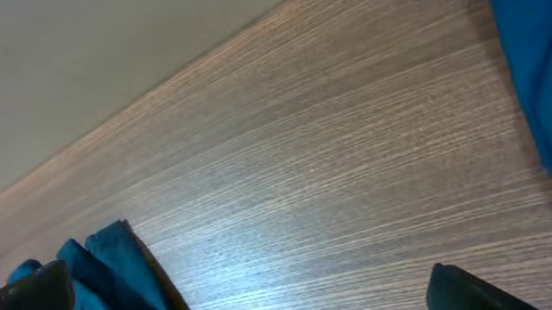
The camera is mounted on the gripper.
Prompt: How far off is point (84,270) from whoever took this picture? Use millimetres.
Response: Roughly 391 mm.

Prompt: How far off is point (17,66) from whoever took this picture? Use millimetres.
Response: Roughly 313 mm.

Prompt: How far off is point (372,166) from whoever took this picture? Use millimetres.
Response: Roughly 271 mm.

